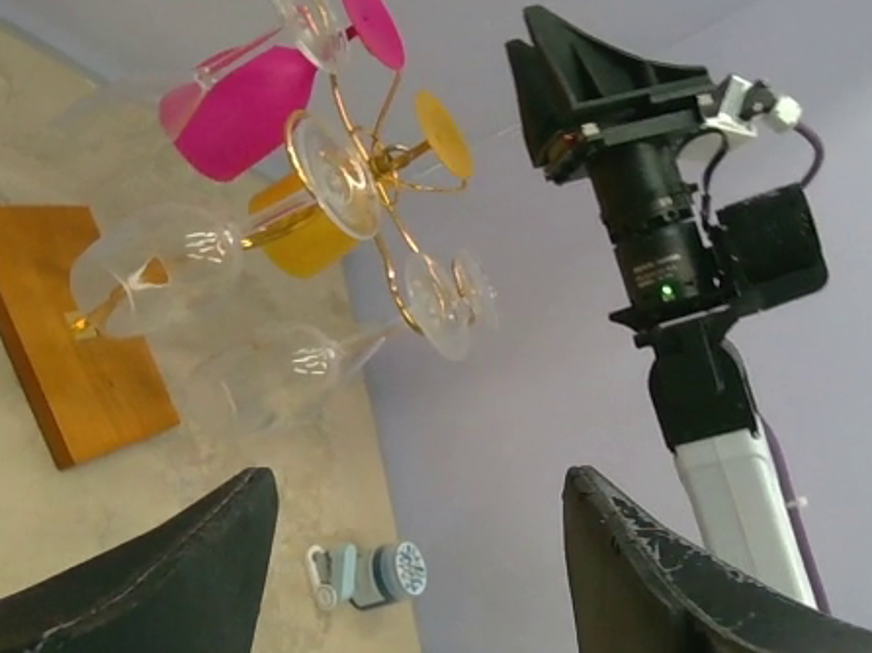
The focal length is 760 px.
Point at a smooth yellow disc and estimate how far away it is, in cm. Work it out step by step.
Position in the image: (444, 137)
Edges: (416, 94), (470, 176)
Apparent size = √((470 − 416)² + (176 − 94)²) = 98 px
True size ≈ 7.3 cm
Depth = focal length × true size / apparent size = 760 × 7.3 / 98 = 56.6 cm
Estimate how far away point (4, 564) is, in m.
0.518
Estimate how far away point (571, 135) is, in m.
0.466
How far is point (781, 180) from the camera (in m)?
0.889
